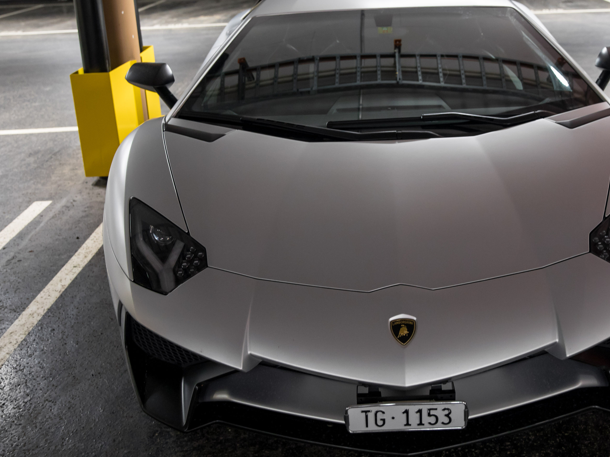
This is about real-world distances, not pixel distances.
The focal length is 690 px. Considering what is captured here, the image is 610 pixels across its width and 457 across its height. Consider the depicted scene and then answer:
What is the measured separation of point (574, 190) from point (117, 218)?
1.43 metres

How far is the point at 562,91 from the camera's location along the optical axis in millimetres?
2534

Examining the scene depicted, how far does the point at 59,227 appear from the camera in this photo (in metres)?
4.23

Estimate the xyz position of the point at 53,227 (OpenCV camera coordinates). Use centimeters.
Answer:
(-147, -1, 424)

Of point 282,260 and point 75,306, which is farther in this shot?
point 75,306

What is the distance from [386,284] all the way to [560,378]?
1.68ft

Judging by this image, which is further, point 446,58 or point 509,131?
point 446,58

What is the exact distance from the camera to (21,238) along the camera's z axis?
162 inches

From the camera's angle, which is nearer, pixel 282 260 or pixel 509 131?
pixel 282 260

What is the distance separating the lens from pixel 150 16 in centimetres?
1452

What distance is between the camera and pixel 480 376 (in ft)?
5.77

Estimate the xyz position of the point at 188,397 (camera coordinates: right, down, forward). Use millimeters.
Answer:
(-303, 444, 1879)

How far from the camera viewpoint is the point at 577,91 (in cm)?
252

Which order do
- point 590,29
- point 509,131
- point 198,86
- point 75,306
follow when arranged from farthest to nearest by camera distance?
1. point 590,29
2. point 75,306
3. point 198,86
4. point 509,131

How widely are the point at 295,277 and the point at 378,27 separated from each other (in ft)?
4.91

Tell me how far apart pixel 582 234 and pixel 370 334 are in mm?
689

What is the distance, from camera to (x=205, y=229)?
207 cm

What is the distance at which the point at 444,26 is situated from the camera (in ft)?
9.56

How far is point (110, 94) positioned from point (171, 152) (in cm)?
250

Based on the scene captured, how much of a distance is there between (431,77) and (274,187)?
95 centimetres

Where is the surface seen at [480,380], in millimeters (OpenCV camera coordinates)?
(452, 392, 1754)

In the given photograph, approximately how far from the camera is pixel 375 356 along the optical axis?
1.73 metres

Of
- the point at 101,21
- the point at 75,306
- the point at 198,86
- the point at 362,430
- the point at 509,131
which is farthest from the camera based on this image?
the point at 101,21
